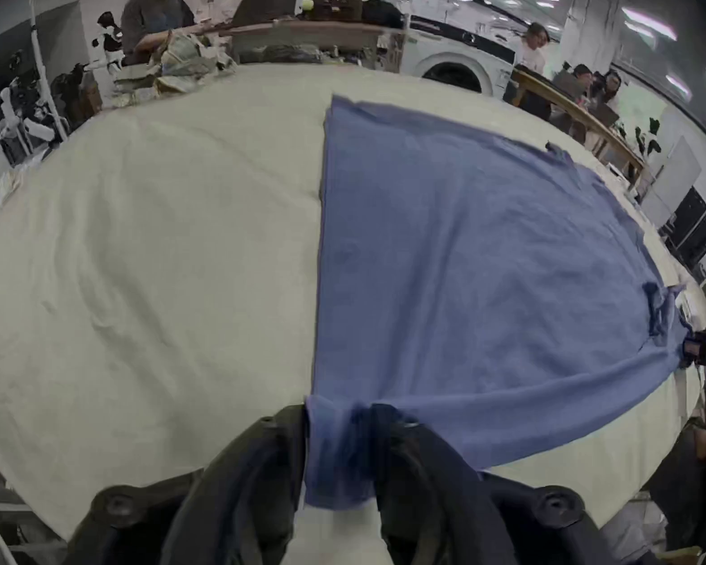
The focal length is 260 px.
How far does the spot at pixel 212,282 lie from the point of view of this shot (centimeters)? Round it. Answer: 15 cm.
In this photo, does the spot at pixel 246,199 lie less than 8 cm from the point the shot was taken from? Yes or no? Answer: No.
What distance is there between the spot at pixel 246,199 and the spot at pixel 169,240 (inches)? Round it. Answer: 3 in.
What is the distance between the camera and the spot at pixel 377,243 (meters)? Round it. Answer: 0.19 m.
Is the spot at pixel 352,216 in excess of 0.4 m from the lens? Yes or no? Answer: No.
